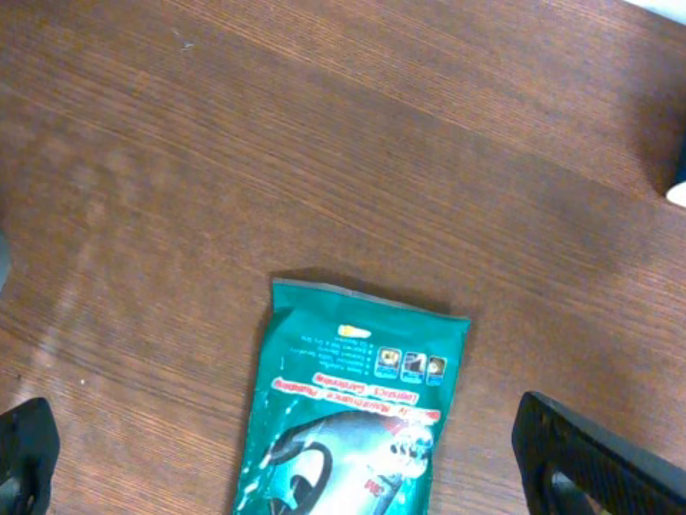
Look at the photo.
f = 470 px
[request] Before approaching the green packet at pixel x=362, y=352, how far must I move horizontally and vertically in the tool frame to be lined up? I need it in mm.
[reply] Right by 50 mm, then down by 123 mm
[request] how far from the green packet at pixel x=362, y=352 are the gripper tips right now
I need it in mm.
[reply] About 226 mm
